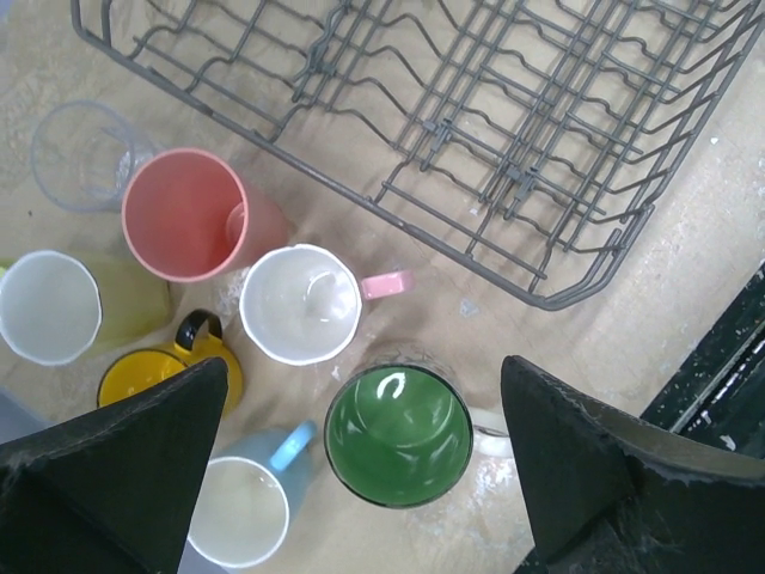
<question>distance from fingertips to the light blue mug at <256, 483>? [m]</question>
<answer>0.296 m</answer>
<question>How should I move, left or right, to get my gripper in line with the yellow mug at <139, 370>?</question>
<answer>left</answer>
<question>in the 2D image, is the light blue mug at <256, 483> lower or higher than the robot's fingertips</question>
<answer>lower</answer>
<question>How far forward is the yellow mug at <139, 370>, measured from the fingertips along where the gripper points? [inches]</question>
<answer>4.8 in</answer>
